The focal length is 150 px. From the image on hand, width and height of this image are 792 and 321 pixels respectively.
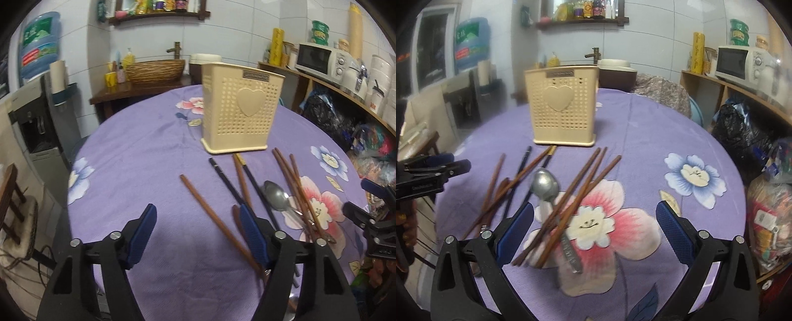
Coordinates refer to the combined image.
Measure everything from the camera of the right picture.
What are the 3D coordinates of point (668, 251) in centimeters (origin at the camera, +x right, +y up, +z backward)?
(8.8, -11.0, -14.0)

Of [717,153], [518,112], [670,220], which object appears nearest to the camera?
[670,220]

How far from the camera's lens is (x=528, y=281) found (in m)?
0.111

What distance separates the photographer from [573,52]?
1.053 meters

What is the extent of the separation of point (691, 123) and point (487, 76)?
1.101m

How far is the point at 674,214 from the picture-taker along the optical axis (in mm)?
84

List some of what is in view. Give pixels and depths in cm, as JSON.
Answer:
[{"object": "holder", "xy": [562, 106], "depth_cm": 26.5}]

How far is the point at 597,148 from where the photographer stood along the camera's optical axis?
0.301 m

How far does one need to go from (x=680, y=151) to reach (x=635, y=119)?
0.171 meters

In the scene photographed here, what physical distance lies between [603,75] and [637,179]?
2.339 ft

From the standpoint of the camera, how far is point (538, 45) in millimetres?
1011

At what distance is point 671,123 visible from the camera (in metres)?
0.420

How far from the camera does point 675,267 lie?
0.122 metres

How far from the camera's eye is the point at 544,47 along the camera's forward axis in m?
1.024

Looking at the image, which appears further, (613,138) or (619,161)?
(613,138)

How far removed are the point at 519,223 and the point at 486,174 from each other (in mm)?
223

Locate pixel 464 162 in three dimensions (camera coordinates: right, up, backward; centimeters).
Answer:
(-17.2, -0.5, -14.7)

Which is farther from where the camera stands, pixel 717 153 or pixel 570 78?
pixel 717 153
